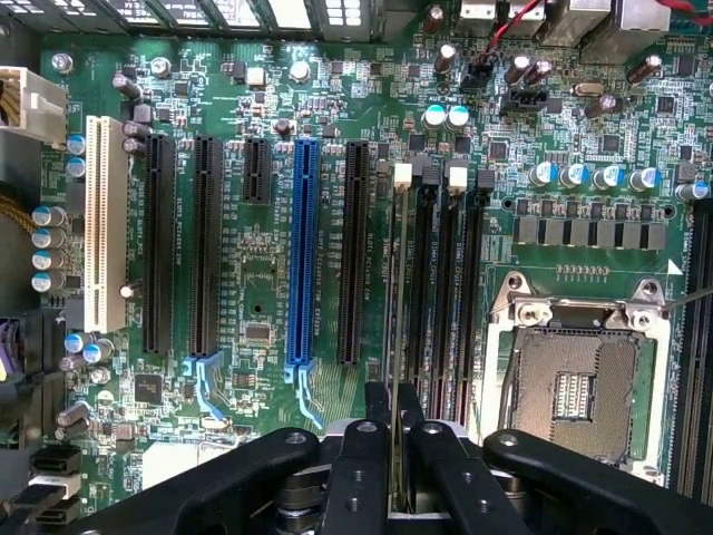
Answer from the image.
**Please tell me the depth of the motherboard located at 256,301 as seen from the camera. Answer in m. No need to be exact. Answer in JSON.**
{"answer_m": 0.19}

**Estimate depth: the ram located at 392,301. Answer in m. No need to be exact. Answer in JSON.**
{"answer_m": 0.18}

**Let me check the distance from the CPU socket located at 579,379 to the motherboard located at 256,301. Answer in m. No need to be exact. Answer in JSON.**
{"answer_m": 0.14}

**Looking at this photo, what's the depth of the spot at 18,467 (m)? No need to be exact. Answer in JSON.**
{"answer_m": 0.19}

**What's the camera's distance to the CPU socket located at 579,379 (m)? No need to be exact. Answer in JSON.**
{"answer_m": 0.18}

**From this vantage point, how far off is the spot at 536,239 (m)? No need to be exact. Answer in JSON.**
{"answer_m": 0.18}

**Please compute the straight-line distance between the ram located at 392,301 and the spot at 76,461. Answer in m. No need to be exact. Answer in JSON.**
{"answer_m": 0.16}

